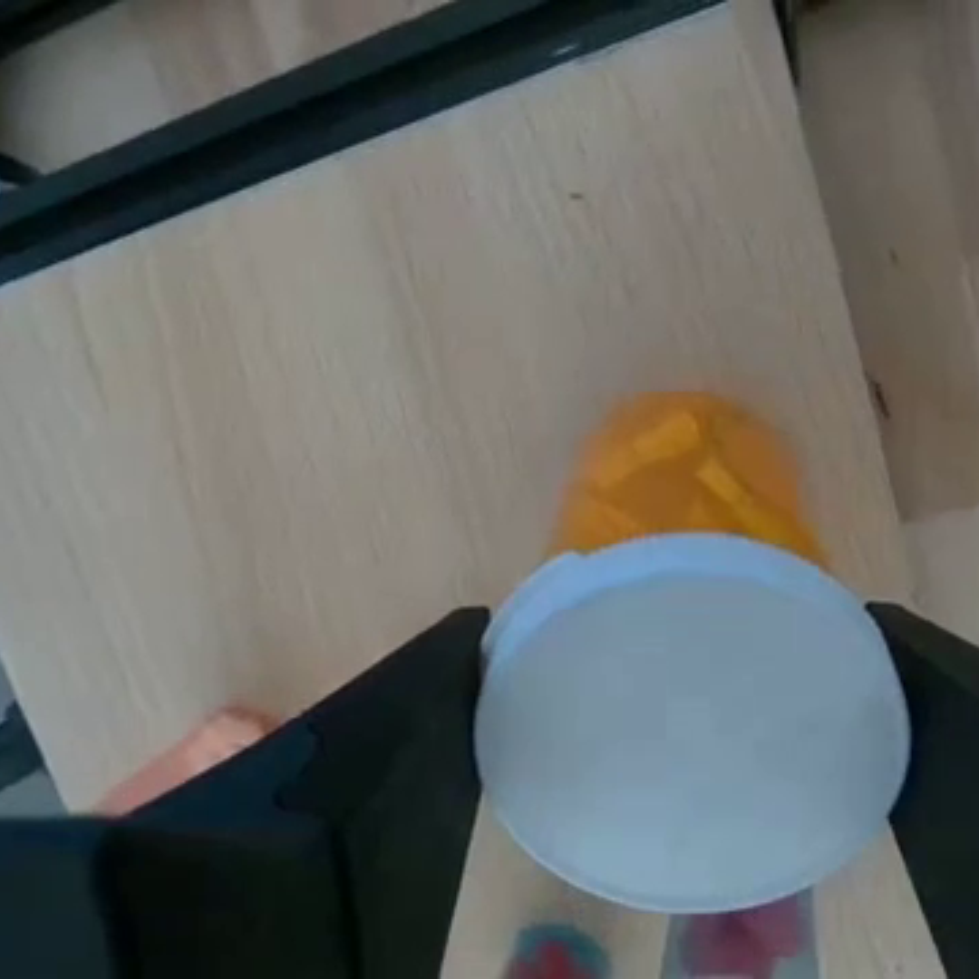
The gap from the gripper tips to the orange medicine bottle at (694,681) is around 25 millimetres.
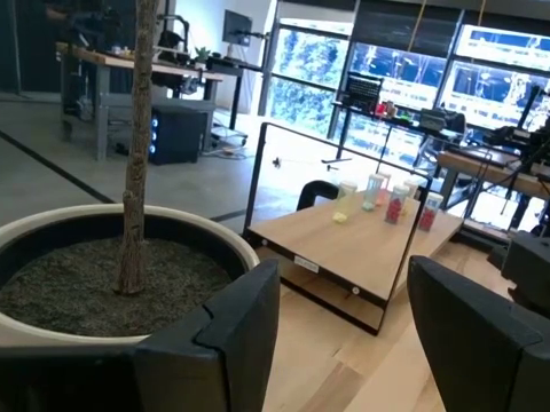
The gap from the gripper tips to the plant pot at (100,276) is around 147 millimetres.
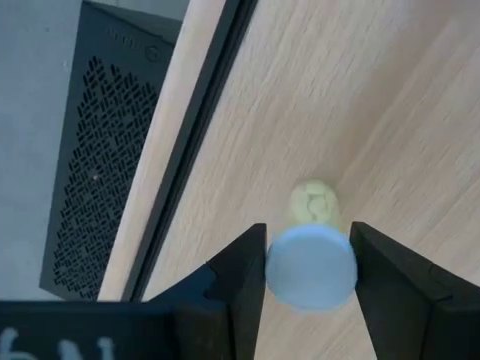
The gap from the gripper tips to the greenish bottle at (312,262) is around 18 millimetres.
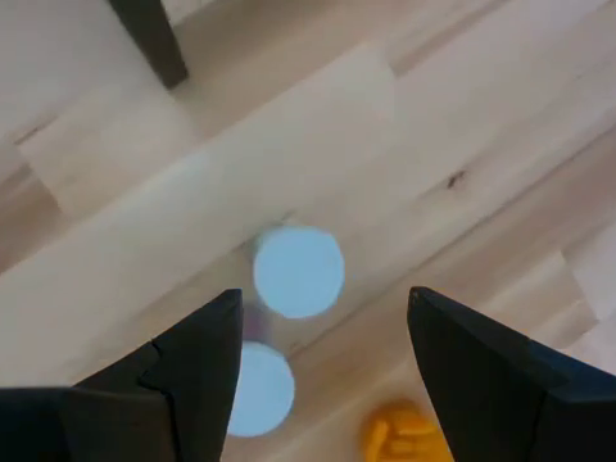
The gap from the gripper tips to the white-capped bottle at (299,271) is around 13 millimetres.
